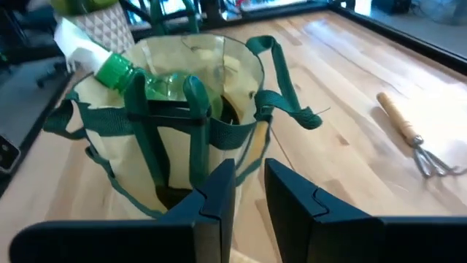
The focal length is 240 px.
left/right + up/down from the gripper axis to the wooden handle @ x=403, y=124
216 mm right, 46 mm down
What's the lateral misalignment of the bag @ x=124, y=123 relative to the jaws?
82 mm left
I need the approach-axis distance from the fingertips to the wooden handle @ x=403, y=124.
201 mm
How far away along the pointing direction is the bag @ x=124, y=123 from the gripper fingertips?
53 mm
